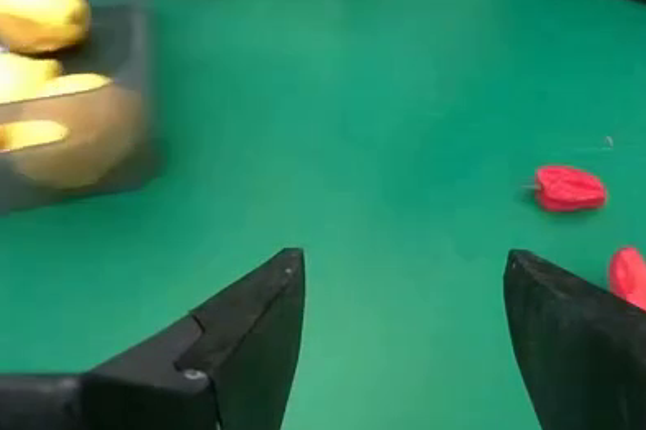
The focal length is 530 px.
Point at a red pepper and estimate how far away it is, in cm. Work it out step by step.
Location: (571, 191)
Edge pixels: (536, 188), (604, 188)
Span in the image = 604 − 536 = 68 px
True span ≈ 3.8 cm
Depth = focal length × true span ÷ span in the image = 530 × 3.8 ÷ 68 = 29.6 cm
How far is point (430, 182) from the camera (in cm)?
32.4
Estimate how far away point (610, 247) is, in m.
0.299
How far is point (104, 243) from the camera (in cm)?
29.5
